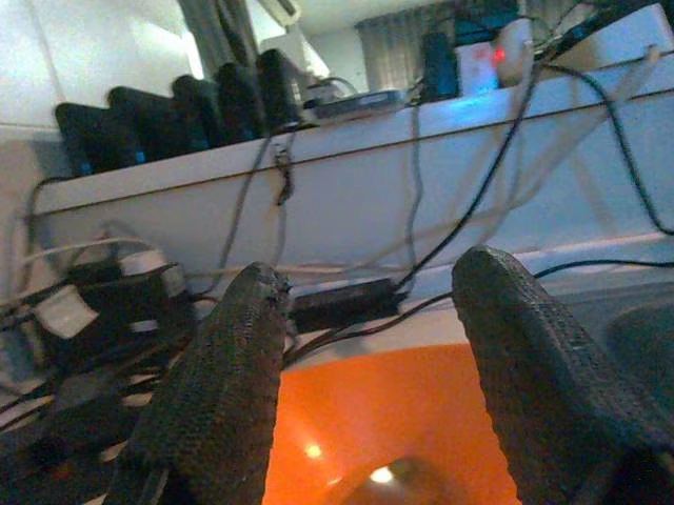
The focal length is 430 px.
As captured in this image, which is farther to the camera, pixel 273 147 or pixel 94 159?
pixel 94 159

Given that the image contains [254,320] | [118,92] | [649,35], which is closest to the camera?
[254,320]

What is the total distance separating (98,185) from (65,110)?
125mm

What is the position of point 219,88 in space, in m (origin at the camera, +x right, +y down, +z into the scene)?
(-0.163, -0.221, 0.573)

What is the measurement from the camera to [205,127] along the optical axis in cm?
59.1

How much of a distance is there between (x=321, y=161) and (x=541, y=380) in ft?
1.564

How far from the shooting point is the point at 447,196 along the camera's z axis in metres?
0.518

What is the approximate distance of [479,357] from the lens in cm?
8.8

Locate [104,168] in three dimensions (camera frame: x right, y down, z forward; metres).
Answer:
(-0.338, -0.121, 0.610)

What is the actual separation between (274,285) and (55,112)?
2.149 feet

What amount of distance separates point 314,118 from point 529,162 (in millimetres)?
257

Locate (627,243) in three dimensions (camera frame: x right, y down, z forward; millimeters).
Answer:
(341, -11, 505)

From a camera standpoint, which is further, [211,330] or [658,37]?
[658,37]

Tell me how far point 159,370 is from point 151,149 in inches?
12.30

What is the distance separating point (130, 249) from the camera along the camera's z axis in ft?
1.912

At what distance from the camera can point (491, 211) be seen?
524 mm

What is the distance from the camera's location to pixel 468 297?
9.6 centimetres

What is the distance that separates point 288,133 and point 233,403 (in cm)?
47.5

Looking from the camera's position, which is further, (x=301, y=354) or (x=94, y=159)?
(x=94, y=159)

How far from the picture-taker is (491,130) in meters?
0.487

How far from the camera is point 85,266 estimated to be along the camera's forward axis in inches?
20.21

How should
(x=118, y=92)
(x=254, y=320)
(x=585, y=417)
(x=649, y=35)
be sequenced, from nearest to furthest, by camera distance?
1. (x=585, y=417)
2. (x=254, y=320)
3. (x=649, y=35)
4. (x=118, y=92)

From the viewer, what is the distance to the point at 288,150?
50.5 cm
